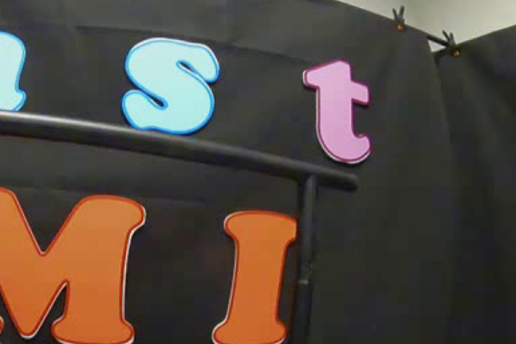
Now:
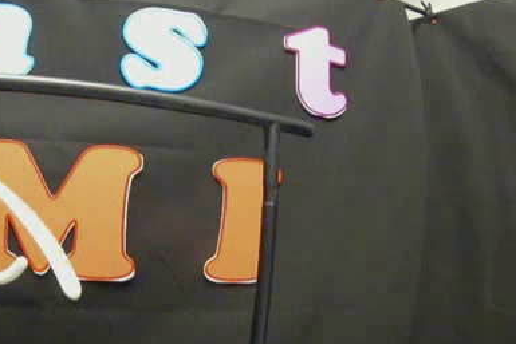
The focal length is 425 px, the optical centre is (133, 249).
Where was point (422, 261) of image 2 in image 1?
[449, 318]
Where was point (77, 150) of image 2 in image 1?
[71, 200]
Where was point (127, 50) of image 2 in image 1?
[130, 85]
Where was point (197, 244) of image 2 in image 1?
[205, 307]
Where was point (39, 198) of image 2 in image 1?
[27, 254]
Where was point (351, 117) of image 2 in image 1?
[375, 161]
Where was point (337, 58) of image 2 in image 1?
[359, 95]
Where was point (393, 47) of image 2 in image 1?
[417, 82]
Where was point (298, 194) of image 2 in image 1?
[318, 250]
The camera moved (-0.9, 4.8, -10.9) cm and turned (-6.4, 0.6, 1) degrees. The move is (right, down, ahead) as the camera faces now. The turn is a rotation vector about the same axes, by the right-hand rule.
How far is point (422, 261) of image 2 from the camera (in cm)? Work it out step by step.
Same point in image 1: (449, 318)
Lens distortion: too large to triangulate
Depth: about 95.6 cm
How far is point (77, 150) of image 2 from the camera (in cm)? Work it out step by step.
Same point in image 1: (71, 200)
Lens distortion: too large to triangulate
Depth: about 92.7 cm
